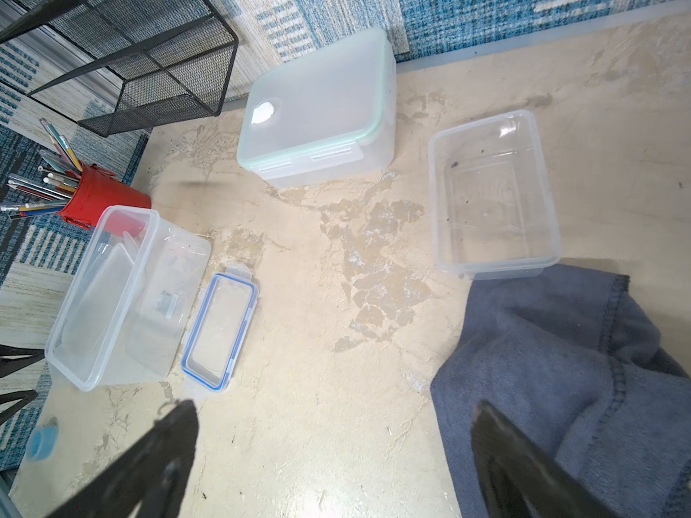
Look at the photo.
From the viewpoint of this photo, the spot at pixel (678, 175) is 24 centimetres away.
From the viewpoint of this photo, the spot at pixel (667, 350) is 22 centimetres away.
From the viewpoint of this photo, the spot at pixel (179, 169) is 56 centimetres away.
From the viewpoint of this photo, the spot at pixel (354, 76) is 32 centimetres away.
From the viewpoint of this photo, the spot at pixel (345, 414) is 30 centimetres away.
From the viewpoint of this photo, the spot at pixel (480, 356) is 22 centimetres away.
